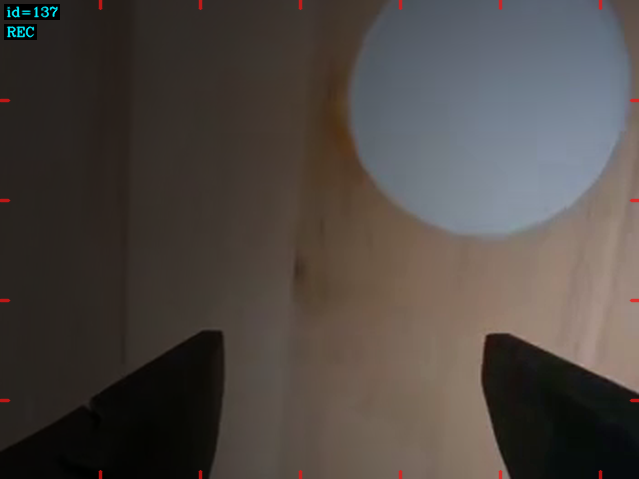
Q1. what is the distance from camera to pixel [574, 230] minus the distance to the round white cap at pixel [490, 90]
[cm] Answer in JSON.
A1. {"value_cm": 7.7}

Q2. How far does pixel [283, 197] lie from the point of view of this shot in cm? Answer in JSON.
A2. {"value_cm": 16.5}

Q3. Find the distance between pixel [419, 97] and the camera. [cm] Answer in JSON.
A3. {"value_cm": 9.7}

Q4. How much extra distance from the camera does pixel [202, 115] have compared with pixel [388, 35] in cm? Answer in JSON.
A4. {"value_cm": 6.2}

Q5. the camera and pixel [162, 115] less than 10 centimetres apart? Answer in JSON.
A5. {"value": false}

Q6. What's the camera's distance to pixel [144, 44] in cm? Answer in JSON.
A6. {"value_cm": 15.4}

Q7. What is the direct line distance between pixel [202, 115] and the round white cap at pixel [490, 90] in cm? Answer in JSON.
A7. {"value_cm": 8.5}

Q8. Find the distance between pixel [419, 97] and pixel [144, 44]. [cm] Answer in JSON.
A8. {"value_cm": 8.8}

